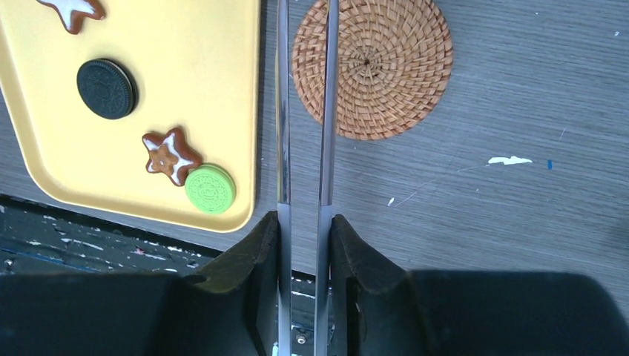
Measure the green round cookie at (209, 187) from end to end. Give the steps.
Physical size ≈ 4.3 cm
Endpoints: (199, 168), (222, 211)
Apparent size = √((222 - 199)² + (211 - 168)²) = 49 px
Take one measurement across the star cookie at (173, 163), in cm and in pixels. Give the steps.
Physical size ≈ 4.6 cm
Endpoints: (167, 132), (178, 185)
Apparent size = √((178 - 167)² + (185 - 132)²) = 54 px
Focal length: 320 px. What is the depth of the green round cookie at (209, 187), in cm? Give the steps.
Distance = focal length · physical size / apparent size = 320 · 4.3 / 49 = 28.1 cm
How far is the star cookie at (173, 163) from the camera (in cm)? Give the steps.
Distance = focal length · physical size / apparent size = 320 · 4.6 / 54 = 27.3 cm
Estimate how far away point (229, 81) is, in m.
0.24
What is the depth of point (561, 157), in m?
0.23
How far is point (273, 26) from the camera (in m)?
0.22
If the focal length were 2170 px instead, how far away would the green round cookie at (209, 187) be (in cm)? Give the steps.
Distance = focal length · physical size / apparent size = 2170 · 4.3 / 49 = 190.4 cm
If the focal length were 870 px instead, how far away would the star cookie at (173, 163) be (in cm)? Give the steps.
Distance = focal length · physical size / apparent size = 870 · 4.6 / 54 = 74.1 cm
